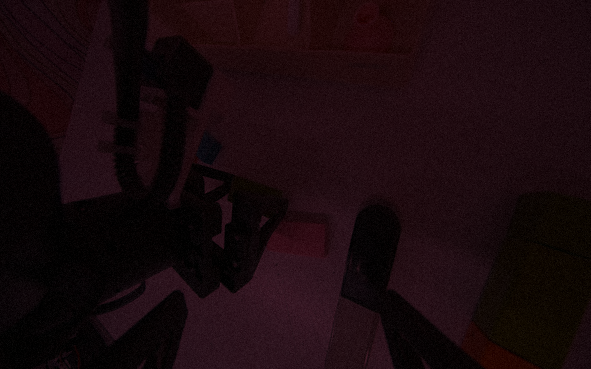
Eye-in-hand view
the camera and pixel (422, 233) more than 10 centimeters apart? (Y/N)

Y.

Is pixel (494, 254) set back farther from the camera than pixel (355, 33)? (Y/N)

N.

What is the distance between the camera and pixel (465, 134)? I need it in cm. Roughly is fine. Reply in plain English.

Approximately 17 centimeters.

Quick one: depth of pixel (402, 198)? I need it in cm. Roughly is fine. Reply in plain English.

The camera is 18 centimeters from pixel (402, 198).

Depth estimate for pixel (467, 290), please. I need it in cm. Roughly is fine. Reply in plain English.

The camera is 16 centimeters from pixel (467, 290).

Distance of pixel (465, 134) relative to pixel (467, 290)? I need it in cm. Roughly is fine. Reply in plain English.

roughly 11 centimeters

